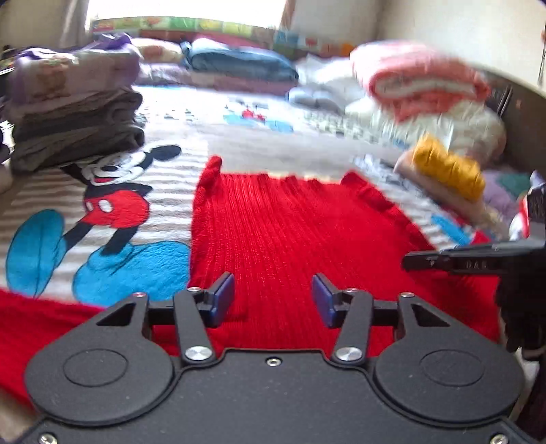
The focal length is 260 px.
Input: Who's farther from the camera here, the red ribbed knit sweater at pixel (290, 232) or the pink blanket at pixel (420, 79)?
Output: the pink blanket
Input: The spot at (272, 190) and the yellow knit roll at pixel (447, 167): which one is nearer to the camera?
Output: the spot at (272, 190)
Input: What is the Euclidean distance between the Mickey Mouse blanket at pixel (113, 205) and the yellow knit roll at pixel (447, 167)?
Output: 60.2 cm
